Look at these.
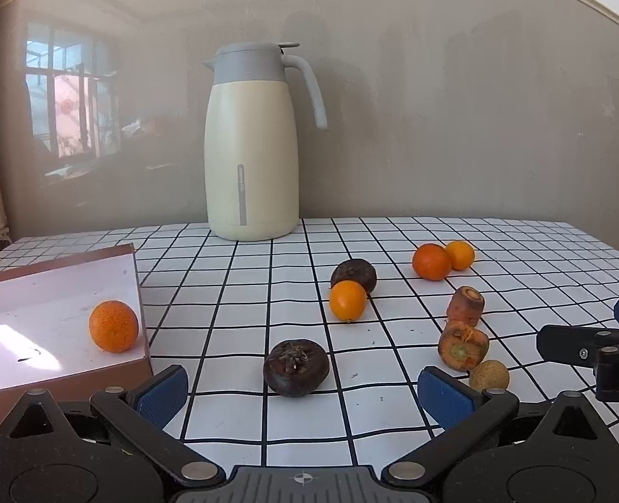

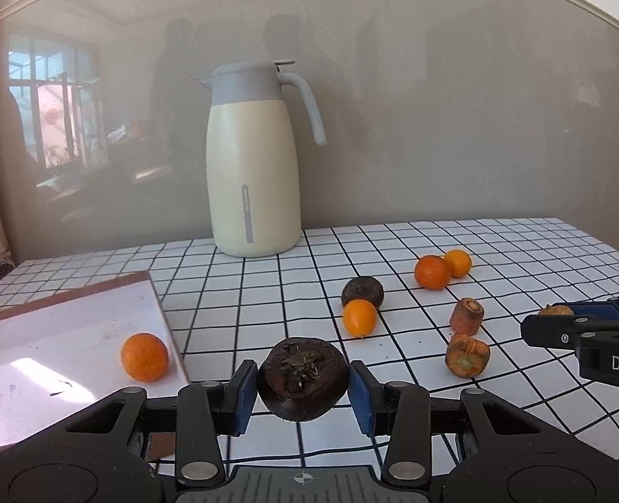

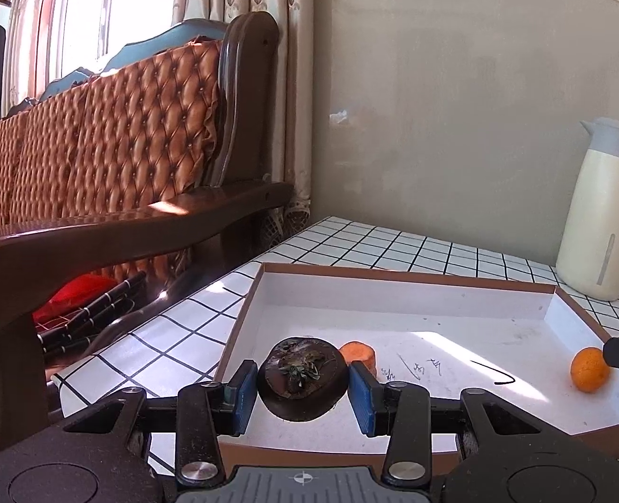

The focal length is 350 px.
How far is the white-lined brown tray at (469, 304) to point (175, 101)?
581 mm
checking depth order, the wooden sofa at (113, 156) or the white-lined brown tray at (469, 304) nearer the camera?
The white-lined brown tray
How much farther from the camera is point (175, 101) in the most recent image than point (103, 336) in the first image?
358 mm
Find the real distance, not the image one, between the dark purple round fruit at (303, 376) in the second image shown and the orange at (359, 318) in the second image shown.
182 mm
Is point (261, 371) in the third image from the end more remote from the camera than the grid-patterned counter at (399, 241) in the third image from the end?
No
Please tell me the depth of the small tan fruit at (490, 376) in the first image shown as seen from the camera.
188 mm
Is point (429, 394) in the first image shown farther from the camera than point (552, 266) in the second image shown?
No
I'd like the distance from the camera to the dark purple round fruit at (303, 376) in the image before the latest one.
128 mm
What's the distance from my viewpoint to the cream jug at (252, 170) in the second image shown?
454 mm
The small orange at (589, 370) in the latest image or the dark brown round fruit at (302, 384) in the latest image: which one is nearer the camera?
The dark brown round fruit
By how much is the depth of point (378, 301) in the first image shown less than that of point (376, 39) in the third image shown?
257 mm
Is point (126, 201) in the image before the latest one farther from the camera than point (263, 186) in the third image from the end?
Yes
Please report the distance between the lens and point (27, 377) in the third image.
259 mm
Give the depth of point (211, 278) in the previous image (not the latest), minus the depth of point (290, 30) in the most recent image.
-155 mm
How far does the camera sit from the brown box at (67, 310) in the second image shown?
314 mm
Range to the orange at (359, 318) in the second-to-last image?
304 mm
